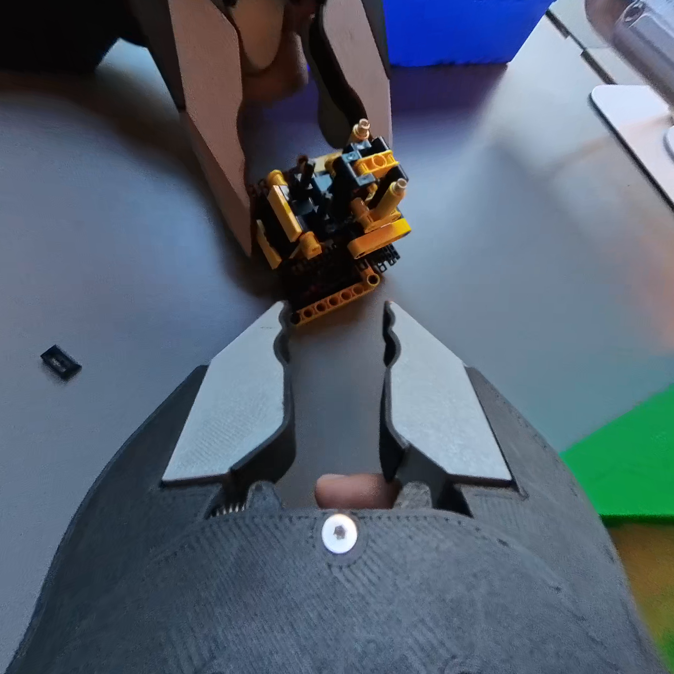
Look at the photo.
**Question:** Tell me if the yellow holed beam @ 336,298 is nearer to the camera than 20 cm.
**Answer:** yes

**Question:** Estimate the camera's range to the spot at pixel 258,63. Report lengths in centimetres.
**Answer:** roughly 15.3 cm

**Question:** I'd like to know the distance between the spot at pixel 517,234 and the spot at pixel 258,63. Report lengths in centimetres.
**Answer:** roughly 20.6 cm

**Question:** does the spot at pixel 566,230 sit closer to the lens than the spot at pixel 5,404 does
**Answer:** no

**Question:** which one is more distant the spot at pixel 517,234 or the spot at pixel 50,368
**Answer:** the spot at pixel 517,234

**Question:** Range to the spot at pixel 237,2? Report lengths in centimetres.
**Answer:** roughly 12.7 cm

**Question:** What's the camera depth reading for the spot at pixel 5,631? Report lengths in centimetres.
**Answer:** roughly 11.0 cm

